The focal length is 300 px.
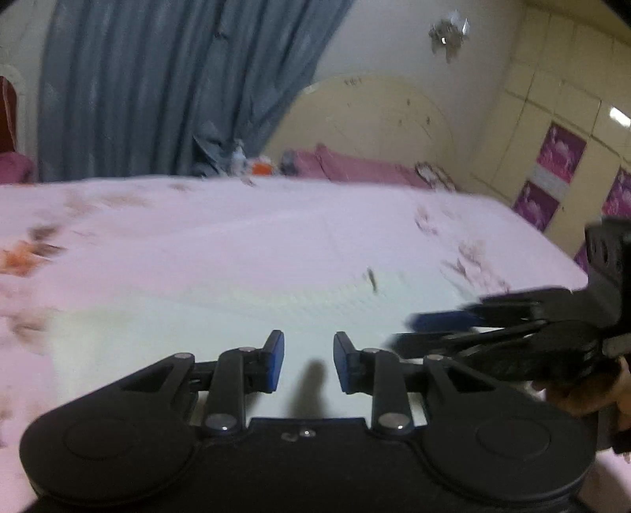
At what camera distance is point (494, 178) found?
2201 mm

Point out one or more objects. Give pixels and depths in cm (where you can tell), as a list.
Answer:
- cream headboard (375, 118): 161.7 cm
- blue curtain (157, 87): 96.7 cm
- pink floral bedsheet (157, 236): 23.4 cm
- wardrobe (559, 130)

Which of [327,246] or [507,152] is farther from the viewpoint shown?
[507,152]

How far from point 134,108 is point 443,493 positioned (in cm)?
142.4

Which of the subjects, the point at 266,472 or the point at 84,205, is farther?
the point at 84,205

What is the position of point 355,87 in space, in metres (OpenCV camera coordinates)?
(0.269, -1.028, 1.432)

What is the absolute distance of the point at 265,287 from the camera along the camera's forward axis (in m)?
0.229

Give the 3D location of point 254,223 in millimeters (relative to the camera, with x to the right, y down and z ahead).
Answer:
(-56, -47, 299)

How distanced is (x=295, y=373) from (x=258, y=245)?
0.138 meters

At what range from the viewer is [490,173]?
7.283ft

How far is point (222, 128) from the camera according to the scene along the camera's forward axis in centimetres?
126.3

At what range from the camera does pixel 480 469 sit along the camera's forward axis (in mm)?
41

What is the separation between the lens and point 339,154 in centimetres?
165.3

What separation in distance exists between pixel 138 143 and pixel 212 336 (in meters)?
1.300

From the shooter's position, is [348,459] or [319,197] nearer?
[348,459]

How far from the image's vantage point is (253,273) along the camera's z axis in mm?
237

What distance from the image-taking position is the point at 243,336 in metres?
0.184

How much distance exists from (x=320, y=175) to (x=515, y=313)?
137.3cm
